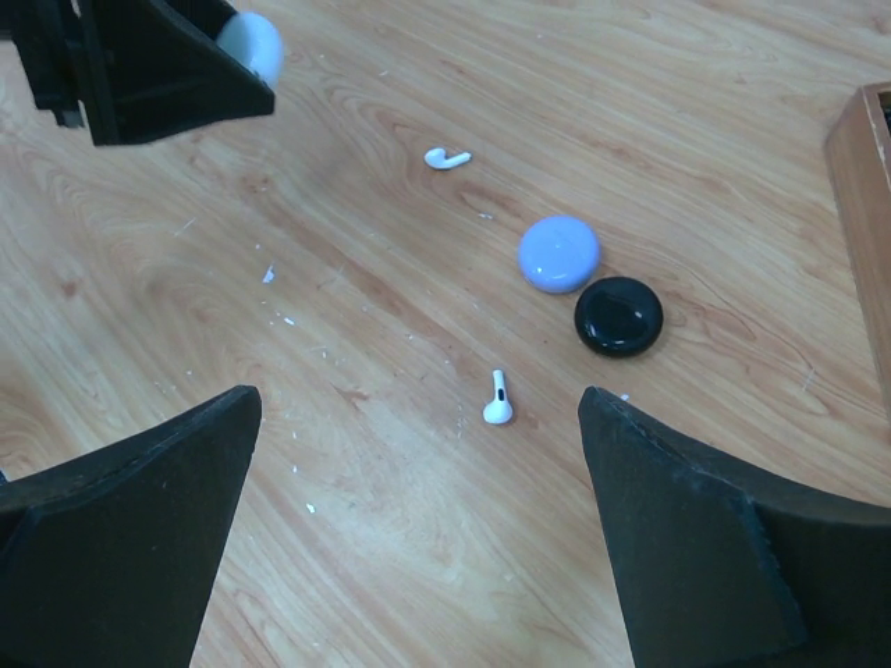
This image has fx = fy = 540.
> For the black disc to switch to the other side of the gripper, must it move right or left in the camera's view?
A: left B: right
A
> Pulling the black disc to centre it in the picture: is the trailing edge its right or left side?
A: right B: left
A
